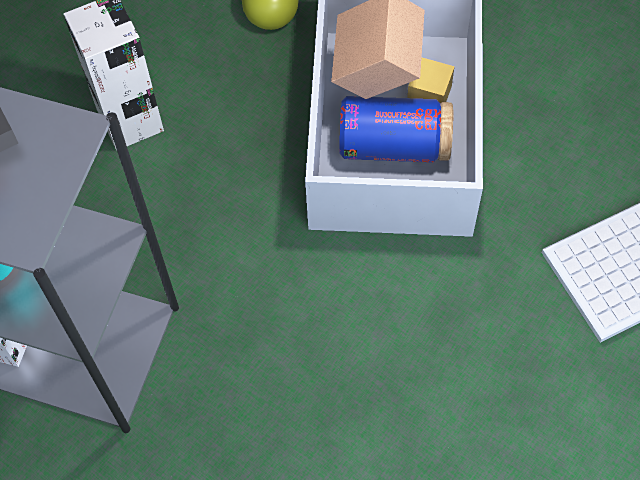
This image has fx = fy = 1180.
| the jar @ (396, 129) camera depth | 1.42m |
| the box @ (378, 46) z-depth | 1.36m |
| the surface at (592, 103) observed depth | 1.52m |
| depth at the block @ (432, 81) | 1.48m |
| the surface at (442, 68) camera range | 1.49m |
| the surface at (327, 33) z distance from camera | 1.56m |
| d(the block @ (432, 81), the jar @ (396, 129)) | 0.10m |
